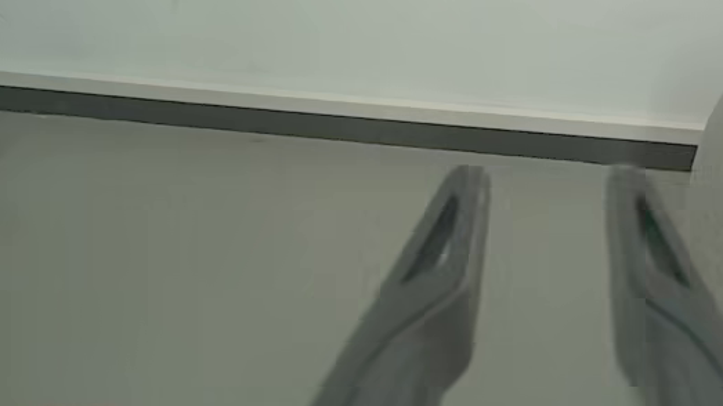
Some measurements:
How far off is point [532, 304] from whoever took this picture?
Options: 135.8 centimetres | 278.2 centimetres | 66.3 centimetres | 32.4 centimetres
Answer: 66.3 centimetres
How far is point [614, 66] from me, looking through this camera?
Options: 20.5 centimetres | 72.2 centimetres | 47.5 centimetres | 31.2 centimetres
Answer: 72.2 centimetres
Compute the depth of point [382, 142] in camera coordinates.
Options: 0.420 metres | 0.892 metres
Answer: 0.892 metres
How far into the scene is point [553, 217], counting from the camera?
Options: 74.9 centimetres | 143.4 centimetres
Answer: 74.9 centimetres
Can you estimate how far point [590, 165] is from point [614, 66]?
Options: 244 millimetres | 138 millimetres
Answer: 138 millimetres
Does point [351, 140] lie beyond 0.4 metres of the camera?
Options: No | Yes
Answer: Yes
